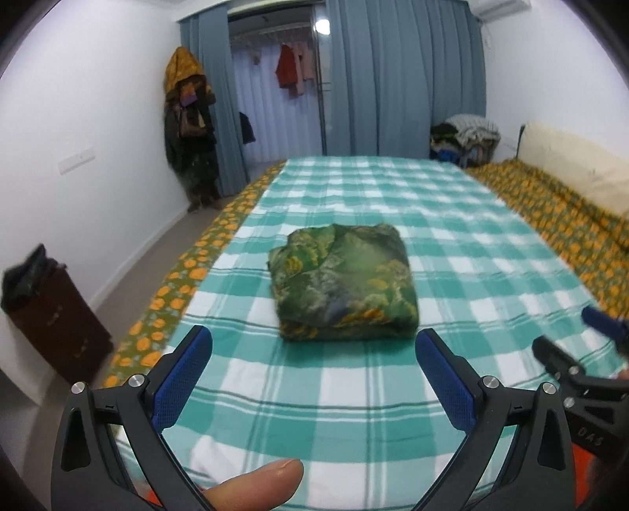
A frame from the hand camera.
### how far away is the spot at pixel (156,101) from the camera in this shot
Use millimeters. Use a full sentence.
The z-distance from the camera to the spot at pixel (156,101) is 1548 mm.

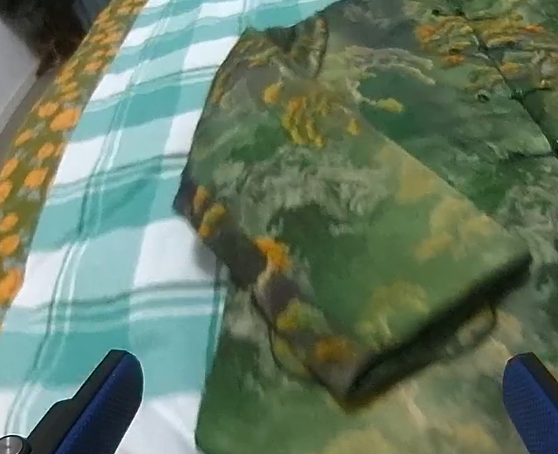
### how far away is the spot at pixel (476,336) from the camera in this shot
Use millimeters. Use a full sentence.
The z-distance from the camera to the spot at pixel (476,336) is 217 mm.

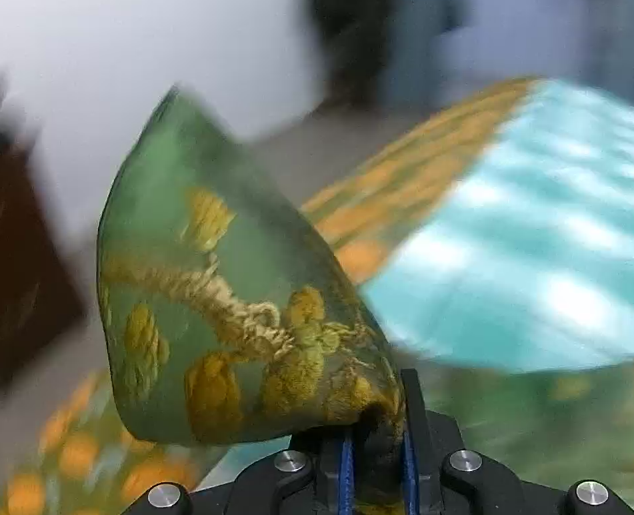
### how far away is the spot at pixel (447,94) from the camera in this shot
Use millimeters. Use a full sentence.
The z-distance from the camera to the spot at pixel (447,94) is 2641 mm.

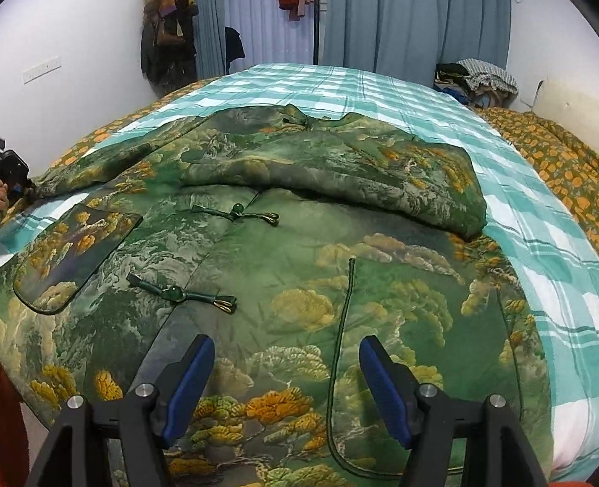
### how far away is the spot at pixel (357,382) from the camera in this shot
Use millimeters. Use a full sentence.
The z-distance from the camera to the spot at pixel (357,382) is 121 mm.

